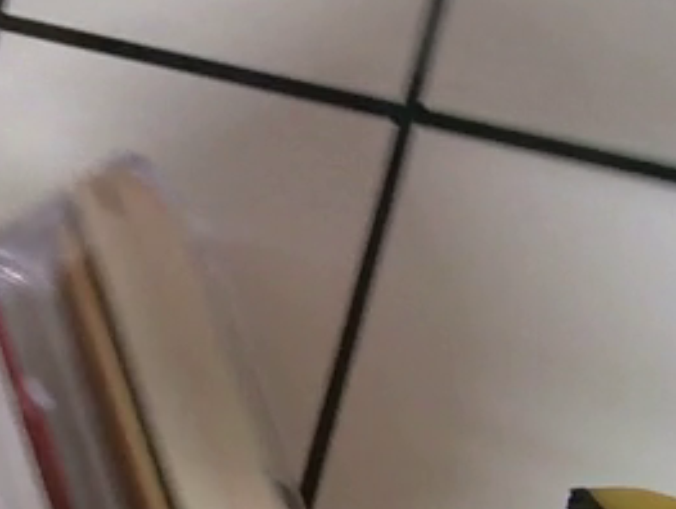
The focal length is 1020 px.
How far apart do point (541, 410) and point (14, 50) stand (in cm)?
13.6

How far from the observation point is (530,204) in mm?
190

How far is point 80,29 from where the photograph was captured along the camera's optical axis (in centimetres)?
21.8

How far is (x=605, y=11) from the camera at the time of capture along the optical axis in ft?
0.615

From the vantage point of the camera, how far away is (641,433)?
185 mm

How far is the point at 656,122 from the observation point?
185mm

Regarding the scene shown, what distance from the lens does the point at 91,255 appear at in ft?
0.441

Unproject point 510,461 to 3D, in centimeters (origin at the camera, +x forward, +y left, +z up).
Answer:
(19.1, -3.1, -3.7)

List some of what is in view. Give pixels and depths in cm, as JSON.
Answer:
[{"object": "tray", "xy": [96, 497], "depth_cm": 13.7}]

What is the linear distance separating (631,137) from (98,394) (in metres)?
0.106

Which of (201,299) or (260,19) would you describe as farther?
(260,19)

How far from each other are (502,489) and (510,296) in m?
0.035

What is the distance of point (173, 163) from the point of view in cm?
21.1

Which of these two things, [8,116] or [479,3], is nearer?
[479,3]

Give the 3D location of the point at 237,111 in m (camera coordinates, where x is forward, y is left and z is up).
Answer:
(0.207, 0.021, 0.029)

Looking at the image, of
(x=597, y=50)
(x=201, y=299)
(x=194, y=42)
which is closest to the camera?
(x=201, y=299)

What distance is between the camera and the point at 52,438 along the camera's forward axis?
140 mm
